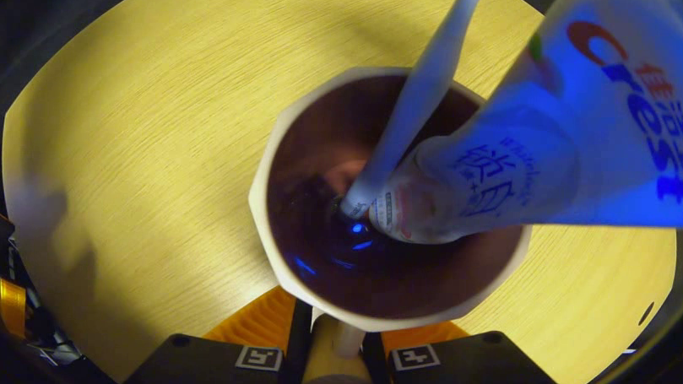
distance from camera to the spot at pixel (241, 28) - 198 millimeters
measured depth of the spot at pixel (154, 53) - 193 millimeters
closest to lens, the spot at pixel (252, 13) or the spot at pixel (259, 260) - the spot at pixel (259, 260)
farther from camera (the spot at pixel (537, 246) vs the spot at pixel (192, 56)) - the spot at pixel (192, 56)
